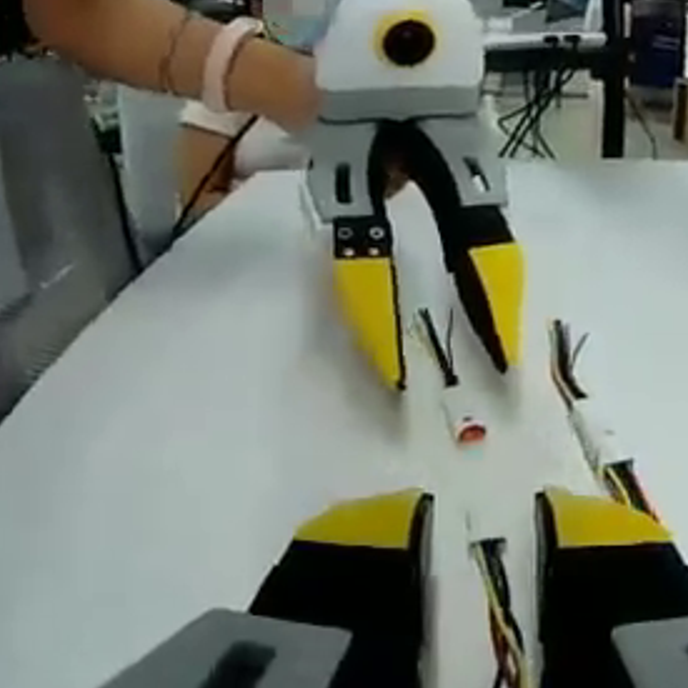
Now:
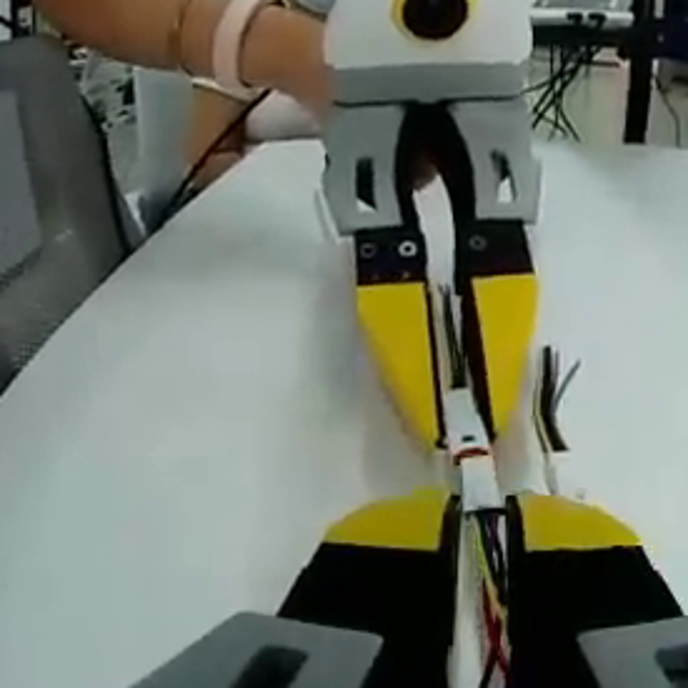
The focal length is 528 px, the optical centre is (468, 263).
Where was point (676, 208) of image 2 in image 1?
[659, 212]
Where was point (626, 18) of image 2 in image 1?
[600, 38]
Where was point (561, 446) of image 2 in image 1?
[579, 407]
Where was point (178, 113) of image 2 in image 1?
[167, 154]
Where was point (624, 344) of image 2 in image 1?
[624, 323]
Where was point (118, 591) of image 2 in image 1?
[159, 569]
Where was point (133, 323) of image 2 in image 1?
[151, 332]
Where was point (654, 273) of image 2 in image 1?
[644, 266]
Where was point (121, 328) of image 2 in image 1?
[139, 337]
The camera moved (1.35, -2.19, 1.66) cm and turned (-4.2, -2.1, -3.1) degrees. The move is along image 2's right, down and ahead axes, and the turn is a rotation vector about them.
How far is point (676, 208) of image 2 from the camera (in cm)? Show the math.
Match in image 1: (659, 212)
Lens distortion: too large to triangulate
Depth by eye: about 40.6 cm
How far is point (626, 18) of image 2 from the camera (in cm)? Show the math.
Match in image 1: (600, 38)
Lens distortion: too large to triangulate
Depth by eye: about 51.0 cm
